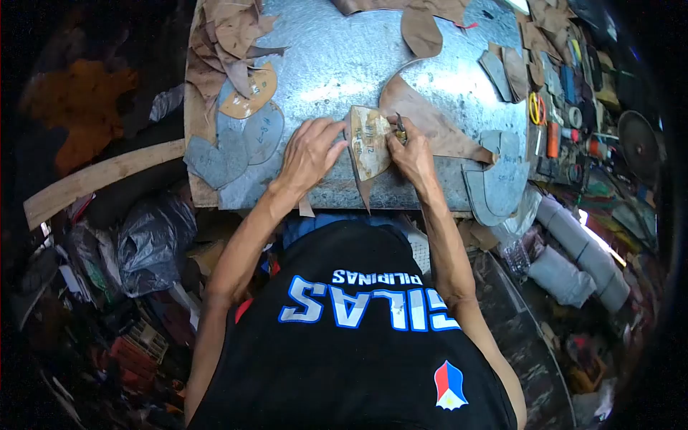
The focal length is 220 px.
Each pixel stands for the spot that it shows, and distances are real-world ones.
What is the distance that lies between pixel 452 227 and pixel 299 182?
26.2 centimetres

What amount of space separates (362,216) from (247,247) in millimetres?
314

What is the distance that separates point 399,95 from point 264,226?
34.3cm

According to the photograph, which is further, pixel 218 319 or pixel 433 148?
pixel 433 148

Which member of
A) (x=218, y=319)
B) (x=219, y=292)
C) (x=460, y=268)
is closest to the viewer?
(x=218, y=319)

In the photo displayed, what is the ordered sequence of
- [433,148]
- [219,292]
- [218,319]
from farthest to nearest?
1. [433,148]
2. [219,292]
3. [218,319]

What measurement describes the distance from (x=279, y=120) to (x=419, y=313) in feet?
1.292

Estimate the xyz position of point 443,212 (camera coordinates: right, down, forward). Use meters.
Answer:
(0.175, -0.005, 0.334)

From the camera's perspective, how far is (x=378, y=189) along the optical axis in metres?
0.447

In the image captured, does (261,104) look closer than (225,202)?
Yes

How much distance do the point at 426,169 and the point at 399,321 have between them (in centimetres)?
23.4

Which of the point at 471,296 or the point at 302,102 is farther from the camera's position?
the point at 302,102

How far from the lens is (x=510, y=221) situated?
2.759 feet

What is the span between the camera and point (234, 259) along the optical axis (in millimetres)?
311

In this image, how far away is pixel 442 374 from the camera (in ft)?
0.529

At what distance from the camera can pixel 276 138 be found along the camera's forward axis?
39.5cm

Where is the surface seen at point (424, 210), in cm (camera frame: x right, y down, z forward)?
(14.9, -0.8, 35.9)

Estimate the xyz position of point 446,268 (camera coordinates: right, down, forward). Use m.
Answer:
(0.191, 0.093, 0.347)

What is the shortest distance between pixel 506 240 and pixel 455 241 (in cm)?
96.1

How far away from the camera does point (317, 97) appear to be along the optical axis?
0.373 metres

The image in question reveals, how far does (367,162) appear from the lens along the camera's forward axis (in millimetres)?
419

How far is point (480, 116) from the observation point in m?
0.392

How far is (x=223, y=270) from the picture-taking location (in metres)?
0.302
